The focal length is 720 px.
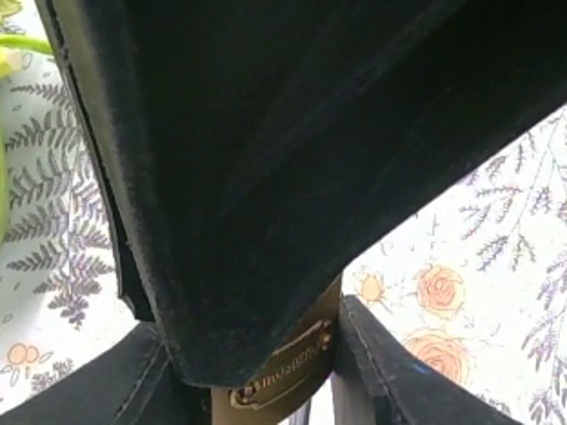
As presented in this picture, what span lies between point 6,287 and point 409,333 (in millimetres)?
221

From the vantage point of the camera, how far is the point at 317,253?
9.3 centimetres

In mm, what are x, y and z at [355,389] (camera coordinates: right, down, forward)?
(9, 23, 92)

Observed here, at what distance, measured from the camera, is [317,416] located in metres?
0.08

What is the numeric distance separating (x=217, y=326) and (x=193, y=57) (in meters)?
0.04

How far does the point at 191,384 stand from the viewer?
0.306 feet

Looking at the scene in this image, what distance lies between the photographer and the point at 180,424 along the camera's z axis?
0.261 ft

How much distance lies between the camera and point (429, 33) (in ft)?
0.26

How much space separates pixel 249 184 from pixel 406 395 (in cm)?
3.4

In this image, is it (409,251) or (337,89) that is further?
(409,251)

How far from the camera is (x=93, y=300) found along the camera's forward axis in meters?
0.39

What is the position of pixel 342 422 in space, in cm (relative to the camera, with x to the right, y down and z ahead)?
(0.7, 2.4, 8.1)

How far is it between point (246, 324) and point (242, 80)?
0.120 ft

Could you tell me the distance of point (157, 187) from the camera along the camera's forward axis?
0.249ft

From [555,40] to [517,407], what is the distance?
33.5cm

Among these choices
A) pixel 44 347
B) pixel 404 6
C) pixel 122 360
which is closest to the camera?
pixel 404 6

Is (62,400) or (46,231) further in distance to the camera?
(46,231)

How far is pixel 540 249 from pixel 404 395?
0.33 metres

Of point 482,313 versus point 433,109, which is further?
point 482,313

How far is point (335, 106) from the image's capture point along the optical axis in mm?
77

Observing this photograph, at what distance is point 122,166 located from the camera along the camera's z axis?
0.241ft

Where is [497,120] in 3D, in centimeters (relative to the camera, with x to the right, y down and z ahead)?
(2.5, -1.1, 8.3)

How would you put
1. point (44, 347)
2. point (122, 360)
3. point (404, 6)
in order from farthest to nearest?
point (44, 347) → point (122, 360) → point (404, 6)
